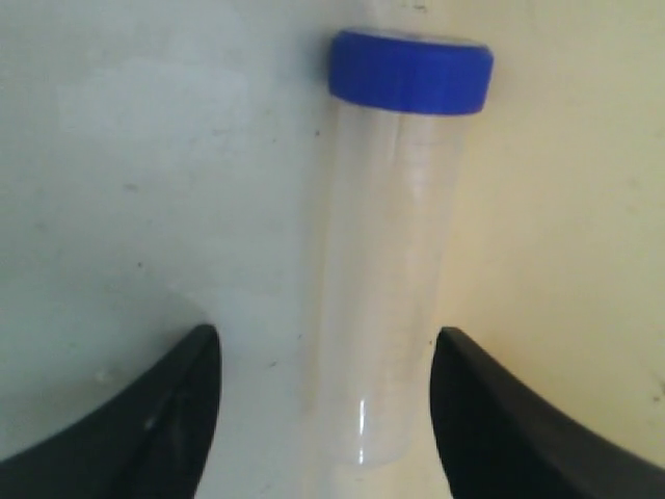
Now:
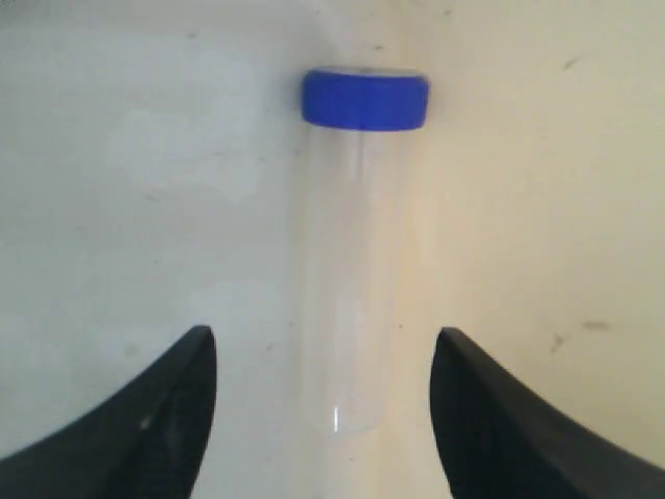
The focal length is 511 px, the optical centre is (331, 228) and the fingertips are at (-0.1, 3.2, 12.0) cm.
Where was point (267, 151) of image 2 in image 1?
[280, 130]
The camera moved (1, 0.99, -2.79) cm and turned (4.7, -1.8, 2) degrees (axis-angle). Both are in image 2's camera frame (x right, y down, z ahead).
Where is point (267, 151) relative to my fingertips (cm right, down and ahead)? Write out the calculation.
In image 1: (280, 130)
Lens distortion: small
With the camera's turn undone = (280, 130) rotated by (-4.7, 1.8, -2) degrees = (294, 175)
Shift in x = 294 − 267 = 27 px
Pixels from centre = 294 − 331 = -37 px
Depth = (focal length × move right − pixels from centre × move ahead) / shift = (511 × 1 − (-37) × (-2.79)) / 27 = (511 − 103.23) / 27 = 407.77 / 27 = 15.1 cm
Right of the camera = (x − centre x) × depth / focal length = (267 − 331) × 15.1 / 511 = -1.9 cm
Down from the camera = (y − centre y) × depth / focal length = (151 − 228) × 15.1 / 511 = -2.3 cm
From the fingertips = (right, down, depth) − fingertips = (-1.9, -2.3, 15.1) − (-0.1, 3.2, 12.0) = (-1.8, -5.5, 3.1) cm
Would the fingertips close on that exact spot? no
